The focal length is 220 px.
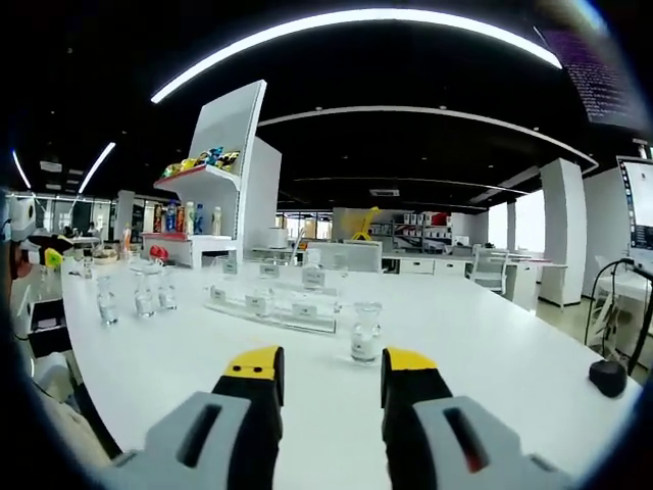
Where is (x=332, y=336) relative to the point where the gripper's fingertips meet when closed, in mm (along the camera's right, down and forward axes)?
(-17, 112, 246)

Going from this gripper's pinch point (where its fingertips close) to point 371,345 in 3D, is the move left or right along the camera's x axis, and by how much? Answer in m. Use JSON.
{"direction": "right", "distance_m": 0.040}

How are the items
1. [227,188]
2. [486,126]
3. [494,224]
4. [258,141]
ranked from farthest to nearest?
1. [494,224]
2. [258,141]
3. [486,126]
4. [227,188]

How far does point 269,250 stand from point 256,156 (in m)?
1.605

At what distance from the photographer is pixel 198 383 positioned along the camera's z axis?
0.181 m

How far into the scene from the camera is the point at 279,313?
410 mm

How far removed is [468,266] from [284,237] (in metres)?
2.434

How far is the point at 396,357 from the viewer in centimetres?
9.1

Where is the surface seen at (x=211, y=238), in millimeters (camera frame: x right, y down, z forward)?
(-651, -40, 1006)

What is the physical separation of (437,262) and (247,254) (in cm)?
251.8

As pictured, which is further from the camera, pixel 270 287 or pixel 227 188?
pixel 227 188

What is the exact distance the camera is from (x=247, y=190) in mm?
3016

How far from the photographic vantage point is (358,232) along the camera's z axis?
278.2 cm

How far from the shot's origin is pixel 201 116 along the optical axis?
1.362 m

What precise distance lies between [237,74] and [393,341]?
297.4 cm

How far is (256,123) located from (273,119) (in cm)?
200.4

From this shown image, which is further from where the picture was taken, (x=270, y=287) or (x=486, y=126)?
(x=486, y=126)

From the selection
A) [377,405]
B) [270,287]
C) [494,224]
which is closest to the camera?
[377,405]

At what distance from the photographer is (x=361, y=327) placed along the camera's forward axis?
284mm

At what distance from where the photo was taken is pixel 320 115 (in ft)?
9.564

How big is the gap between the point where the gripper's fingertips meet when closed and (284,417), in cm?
13.8

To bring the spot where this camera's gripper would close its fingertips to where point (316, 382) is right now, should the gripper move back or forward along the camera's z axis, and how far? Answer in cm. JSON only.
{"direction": "forward", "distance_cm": 10.4}

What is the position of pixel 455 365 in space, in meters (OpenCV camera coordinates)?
(0.181, 0.181, 0.250)

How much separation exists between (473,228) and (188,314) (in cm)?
626.2

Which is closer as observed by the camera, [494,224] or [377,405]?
[377,405]

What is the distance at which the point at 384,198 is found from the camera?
5507 mm

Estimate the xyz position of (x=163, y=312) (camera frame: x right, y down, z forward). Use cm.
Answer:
(-38.2, 15.0, 35.1)
